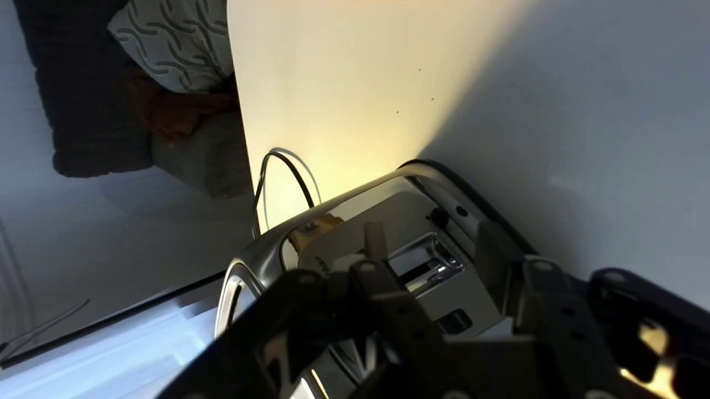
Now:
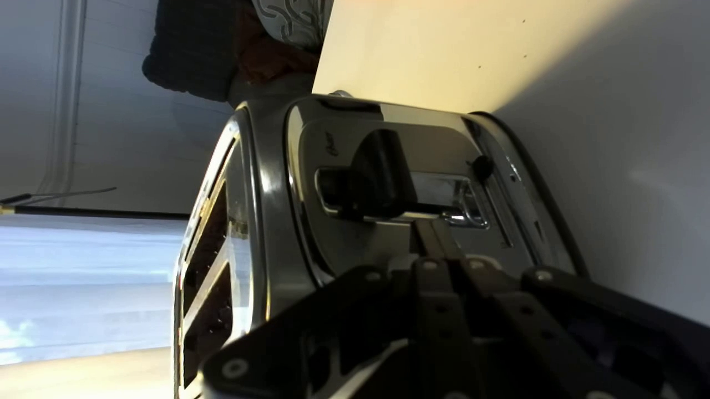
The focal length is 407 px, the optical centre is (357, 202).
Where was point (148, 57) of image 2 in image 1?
[56, 155]
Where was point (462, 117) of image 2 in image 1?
[405, 176]
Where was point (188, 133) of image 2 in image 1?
[128, 210]
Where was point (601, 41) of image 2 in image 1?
[488, 81]
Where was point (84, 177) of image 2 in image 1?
[43, 296]
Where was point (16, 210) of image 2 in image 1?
[3, 366]
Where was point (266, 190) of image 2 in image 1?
hidden
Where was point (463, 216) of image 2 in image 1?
[444, 265]
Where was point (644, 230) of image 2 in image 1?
[574, 221]
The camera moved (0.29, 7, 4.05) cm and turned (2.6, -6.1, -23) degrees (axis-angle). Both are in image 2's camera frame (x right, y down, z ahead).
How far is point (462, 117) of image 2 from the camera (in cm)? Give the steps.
In image 1: (405, 176)
Lens distortion: small
Without the rotation = (405, 176) rotated by (-2.6, 6.1, 23) degrees = (451, 224)
Parallax in y = 224 − 117 = 107 px
Pixels from centre = 224 − 202 = 22 px
Depth = (focal length × move down − pixels from centre × move ahead) / parallax = (407 × 7 − 22 × 4.05) / 107 = (2849 − 89.1) / 107 = 2759.9 / 107 = 25.8 cm
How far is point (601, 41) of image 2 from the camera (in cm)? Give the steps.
In image 1: (488, 81)
Lens distortion: small
Without the rotation = (488, 81) rotated by (-2.6, 6.1, 23) degrees = (570, 167)
Parallax in y = 167 − 41 = 126 px
Pixels from centre = 167 − 202 = -35 px
Depth = (focal length × move down − pixels from centre × move ahead) / parallax = (407 × 7 − (-35) × 4.05) / 126 = (2849 − (-141.75)) / 126 = 2990.75 / 126 = 23.7 cm
